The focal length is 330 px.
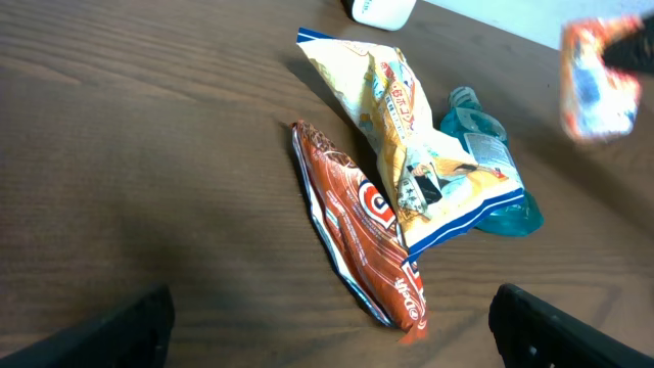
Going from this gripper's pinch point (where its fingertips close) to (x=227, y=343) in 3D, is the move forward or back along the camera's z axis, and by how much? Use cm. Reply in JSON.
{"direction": "forward", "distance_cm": 7.7}

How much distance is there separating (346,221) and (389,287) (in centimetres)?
4.9

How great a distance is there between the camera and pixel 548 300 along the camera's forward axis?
0.287 meters

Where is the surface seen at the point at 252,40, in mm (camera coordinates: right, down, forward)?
(-76, -142, 326)

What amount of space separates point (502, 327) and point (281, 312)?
5.22 inches

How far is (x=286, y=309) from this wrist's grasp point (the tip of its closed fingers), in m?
0.110

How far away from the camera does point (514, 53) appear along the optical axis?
617mm

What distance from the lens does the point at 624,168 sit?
527 mm

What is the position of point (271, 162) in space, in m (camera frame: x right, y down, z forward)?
(-0.044, -0.017, 0.252)

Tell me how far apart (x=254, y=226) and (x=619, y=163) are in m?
0.606

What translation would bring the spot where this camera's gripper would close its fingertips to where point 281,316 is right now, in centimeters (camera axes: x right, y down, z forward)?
(-2.7, 4.2, 9.6)

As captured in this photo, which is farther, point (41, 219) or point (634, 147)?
point (634, 147)

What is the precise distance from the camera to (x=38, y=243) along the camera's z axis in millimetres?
164

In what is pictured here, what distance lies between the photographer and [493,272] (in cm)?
27.9

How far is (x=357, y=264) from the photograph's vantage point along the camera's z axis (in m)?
0.210

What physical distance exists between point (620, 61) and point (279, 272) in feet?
0.817

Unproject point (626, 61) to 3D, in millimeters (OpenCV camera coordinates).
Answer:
(184, -76, 203)

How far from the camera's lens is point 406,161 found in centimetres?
22.3

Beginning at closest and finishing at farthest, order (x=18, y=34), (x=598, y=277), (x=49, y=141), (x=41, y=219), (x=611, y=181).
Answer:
1. (x=41, y=219)
2. (x=49, y=141)
3. (x=18, y=34)
4. (x=598, y=277)
5. (x=611, y=181)

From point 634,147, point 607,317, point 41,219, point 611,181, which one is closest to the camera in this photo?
point 41,219

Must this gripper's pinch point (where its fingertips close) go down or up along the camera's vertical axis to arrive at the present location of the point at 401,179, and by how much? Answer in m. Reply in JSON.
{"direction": "up", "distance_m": 0.037}

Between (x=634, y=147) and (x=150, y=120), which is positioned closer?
(x=150, y=120)

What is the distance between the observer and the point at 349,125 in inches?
12.30

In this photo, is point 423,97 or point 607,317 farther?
point 607,317

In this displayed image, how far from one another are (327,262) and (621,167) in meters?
0.558

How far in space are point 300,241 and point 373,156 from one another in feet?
0.379

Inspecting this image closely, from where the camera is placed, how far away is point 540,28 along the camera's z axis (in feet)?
2.235
